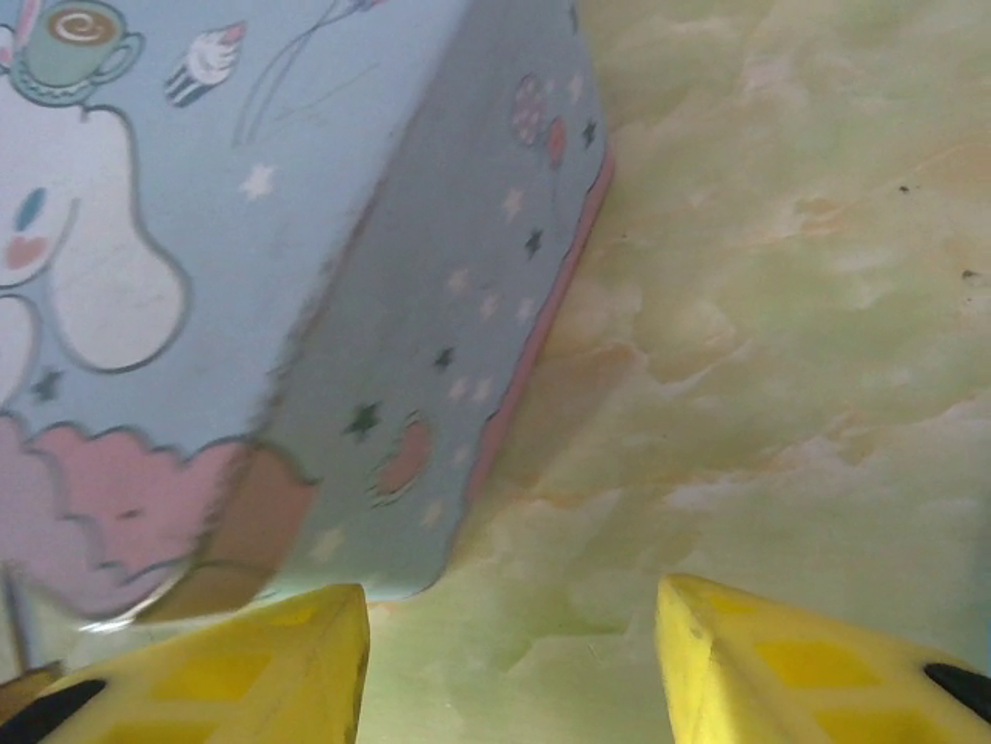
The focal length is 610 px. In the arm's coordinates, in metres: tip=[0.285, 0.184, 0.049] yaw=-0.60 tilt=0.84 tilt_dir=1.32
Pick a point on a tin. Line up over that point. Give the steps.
Tin: pixel (234, 233)
Where the gripper would land: (576, 602)
Gap right in the picture: about -0.024 m
Gap up in the picture: about 0.050 m
Picture right, in the arm's axes = (cos(yaw), sin(yaw)) = (cos(-0.60), sin(-0.60)) = (0.825, -0.565)
Picture up, in the arm's axes = (-sin(yaw), cos(yaw)) = (0.565, 0.825)
Move = gap right * picture right + gap up * picture up = -0.024 * (0.825, -0.565) + 0.050 * (0.565, 0.825) = (0.008, 0.055) m
New position = tip + move = (0.285, 0.184) + (0.008, 0.055) = (0.293, 0.239) m
Distance to move = sqrt(0.008^2 + 0.055^2) = 0.056 m
Lined up before the move (within 0.02 m)? 0.056 >= 0.02, so no
